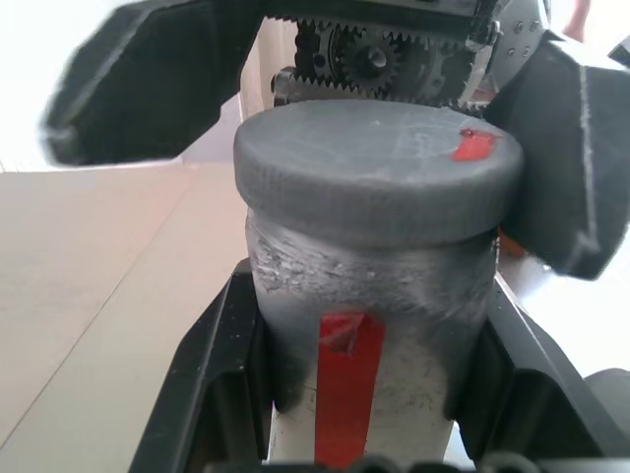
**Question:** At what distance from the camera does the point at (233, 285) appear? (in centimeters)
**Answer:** Approximately 7.4 cm

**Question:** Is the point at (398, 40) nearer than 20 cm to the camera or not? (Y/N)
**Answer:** Y

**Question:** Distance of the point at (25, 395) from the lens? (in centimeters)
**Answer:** Approximately 28.1 cm

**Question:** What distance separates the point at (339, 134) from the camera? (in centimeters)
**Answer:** Approximately 6.1 cm

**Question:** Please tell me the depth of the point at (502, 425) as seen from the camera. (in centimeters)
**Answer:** Approximately 6.4 cm

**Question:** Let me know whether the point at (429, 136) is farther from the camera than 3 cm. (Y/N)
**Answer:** Y

